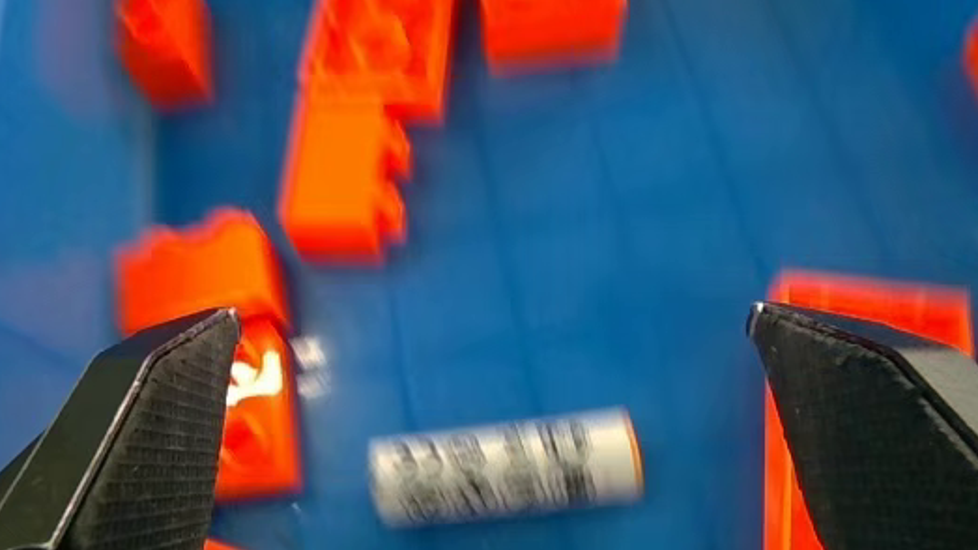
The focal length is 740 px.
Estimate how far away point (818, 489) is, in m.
0.087
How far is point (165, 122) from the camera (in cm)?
18.7
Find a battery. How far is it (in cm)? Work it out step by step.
Position in the image: (533, 466)
Edges: (371, 487), (638, 453)
Size in the image = √((638 - 371)² + (487 - 453)²) = 269 px
True size ≈ 4.7 cm
Distance = focal length × true size / size in the image = 740 × 4.7 / 269 = 12.9 cm
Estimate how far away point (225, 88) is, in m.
0.187
